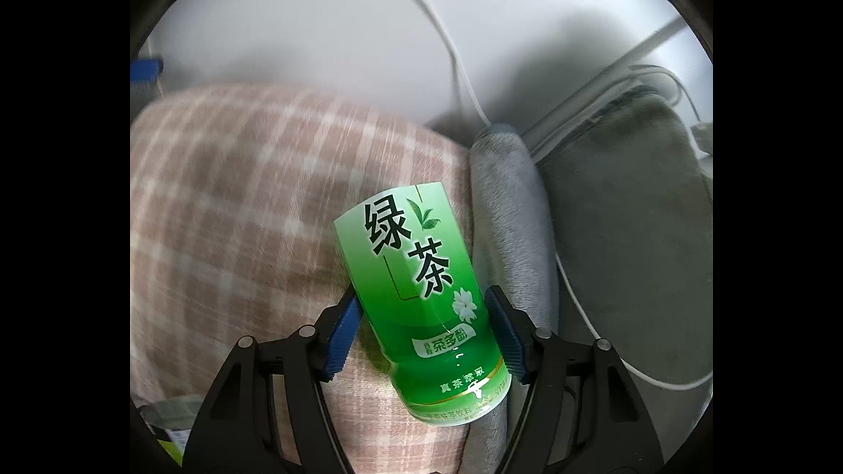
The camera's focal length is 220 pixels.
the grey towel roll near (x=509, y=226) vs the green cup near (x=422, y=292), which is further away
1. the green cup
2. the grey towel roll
2
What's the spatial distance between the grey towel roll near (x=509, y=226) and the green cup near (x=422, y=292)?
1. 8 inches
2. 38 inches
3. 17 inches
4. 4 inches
4
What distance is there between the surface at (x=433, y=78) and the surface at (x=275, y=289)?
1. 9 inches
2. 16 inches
1
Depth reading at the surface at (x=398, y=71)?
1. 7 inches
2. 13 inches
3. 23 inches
1
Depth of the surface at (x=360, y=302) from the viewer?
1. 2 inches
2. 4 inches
2
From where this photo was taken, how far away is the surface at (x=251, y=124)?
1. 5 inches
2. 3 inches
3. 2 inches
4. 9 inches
1
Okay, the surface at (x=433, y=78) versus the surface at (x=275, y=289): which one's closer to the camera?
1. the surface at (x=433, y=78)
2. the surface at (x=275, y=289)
2
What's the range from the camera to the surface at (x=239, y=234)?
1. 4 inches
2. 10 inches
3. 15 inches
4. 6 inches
1
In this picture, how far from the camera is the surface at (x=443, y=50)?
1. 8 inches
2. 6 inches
2
